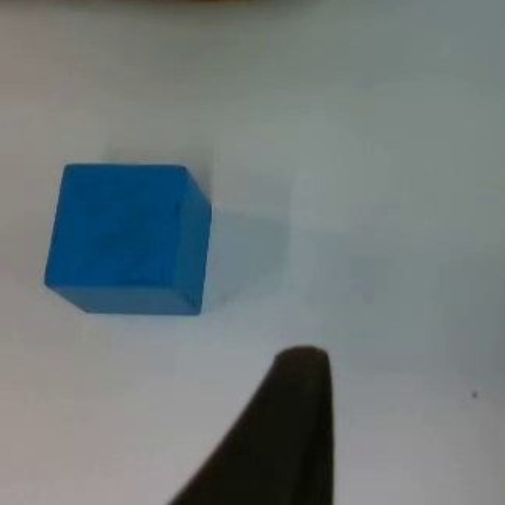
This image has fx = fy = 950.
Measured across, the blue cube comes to 0.061 meters.
